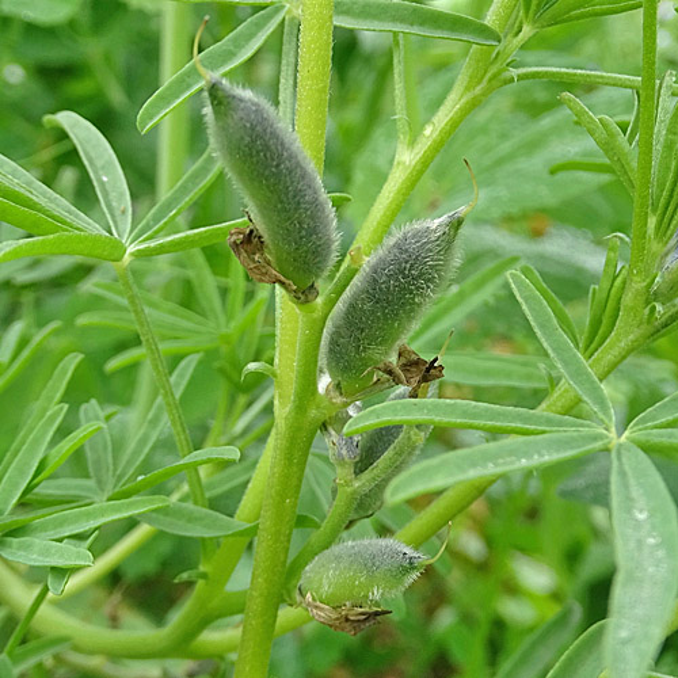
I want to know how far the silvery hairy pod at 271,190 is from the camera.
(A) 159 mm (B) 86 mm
(A)
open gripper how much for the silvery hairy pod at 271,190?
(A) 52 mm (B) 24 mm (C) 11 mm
(C)
